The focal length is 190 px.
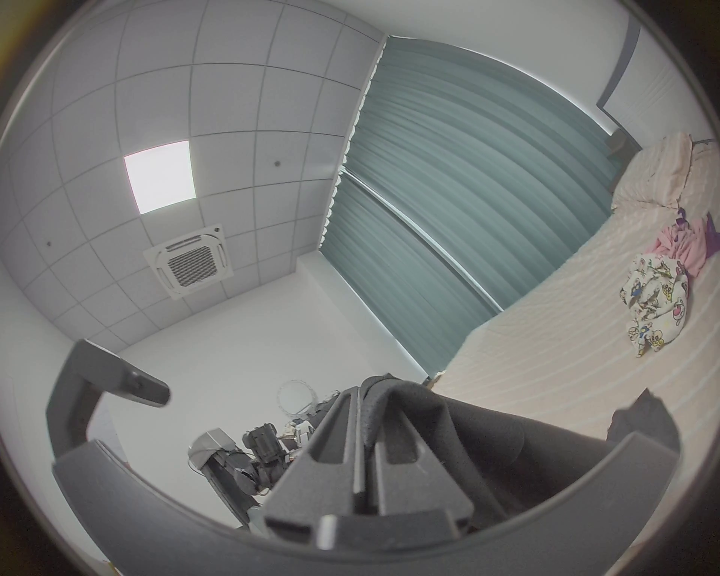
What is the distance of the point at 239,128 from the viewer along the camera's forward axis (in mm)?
1268

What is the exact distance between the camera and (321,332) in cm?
299.8

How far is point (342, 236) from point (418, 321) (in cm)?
169.8

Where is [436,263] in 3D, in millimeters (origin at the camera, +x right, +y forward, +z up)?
(837, 2022, 271)

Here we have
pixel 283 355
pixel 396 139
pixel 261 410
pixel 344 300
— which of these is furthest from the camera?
pixel 344 300

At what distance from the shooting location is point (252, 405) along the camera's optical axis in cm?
213.5

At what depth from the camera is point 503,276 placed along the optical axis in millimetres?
1551

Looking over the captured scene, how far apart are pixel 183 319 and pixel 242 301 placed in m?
1.019

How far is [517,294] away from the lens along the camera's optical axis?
4.912ft

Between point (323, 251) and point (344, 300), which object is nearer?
point (344, 300)

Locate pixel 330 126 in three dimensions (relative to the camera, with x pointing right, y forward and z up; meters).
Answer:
(-0.336, 1.846, 1.887)

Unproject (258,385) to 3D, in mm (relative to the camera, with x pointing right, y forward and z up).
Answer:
(-1377, 2308, -1321)

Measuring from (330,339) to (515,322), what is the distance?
2497mm

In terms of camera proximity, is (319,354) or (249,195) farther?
(319,354)

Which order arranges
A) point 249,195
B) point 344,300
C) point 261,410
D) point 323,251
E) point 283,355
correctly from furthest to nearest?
1. point 323,251
2. point 344,300
3. point 283,355
4. point 261,410
5. point 249,195

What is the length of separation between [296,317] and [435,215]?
97.50 inches

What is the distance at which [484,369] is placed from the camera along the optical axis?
88.8cm

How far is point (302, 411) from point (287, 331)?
120.0cm

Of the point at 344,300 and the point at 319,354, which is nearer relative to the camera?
the point at 319,354

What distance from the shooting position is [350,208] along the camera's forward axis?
8.602 feet

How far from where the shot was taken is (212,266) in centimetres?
219.2

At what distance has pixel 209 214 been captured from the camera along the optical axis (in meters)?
1.702

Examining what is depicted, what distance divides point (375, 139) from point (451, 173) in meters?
1.007
